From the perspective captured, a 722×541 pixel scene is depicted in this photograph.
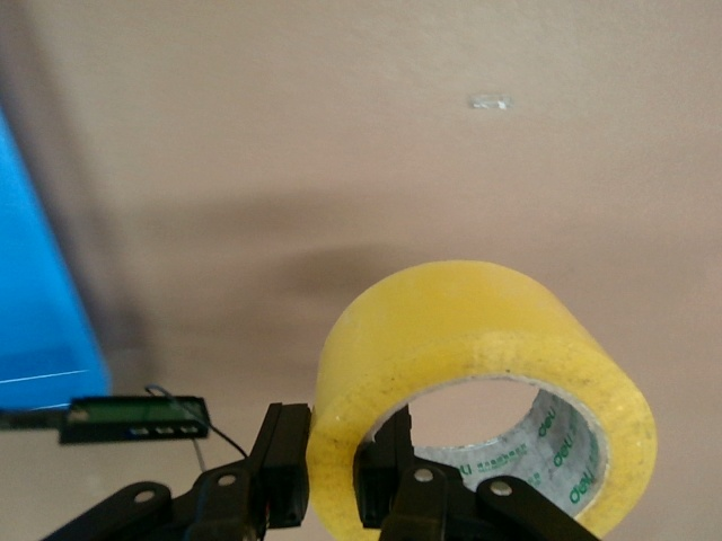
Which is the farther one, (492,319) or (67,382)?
(67,382)

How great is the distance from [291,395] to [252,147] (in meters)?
0.198

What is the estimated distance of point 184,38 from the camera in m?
0.273

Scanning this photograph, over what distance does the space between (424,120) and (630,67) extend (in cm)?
13.4

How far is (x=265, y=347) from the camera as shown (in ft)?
1.140

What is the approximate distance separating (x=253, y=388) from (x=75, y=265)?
0.164 meters

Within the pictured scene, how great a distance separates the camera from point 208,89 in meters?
0.283

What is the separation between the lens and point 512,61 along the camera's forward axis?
27.7 cm

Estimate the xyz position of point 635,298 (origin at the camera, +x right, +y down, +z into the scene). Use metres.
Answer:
(0.208, 0.017, 0.333)

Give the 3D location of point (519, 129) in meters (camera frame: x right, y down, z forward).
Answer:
(0.104, -0.098, 0.291)

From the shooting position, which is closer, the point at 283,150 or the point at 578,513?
the point at 578,513

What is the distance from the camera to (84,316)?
0.337 metres

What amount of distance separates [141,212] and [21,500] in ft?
1.024

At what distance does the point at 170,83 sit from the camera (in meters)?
0.282

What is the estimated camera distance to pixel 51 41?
0.273m

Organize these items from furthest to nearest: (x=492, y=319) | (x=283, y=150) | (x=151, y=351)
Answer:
(x=151, y=351)
(x=283, y=150)
(x=492, y=319)

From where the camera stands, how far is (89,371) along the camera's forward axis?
0.319 metres

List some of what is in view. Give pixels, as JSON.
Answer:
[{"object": "tape", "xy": [474, 384]}]
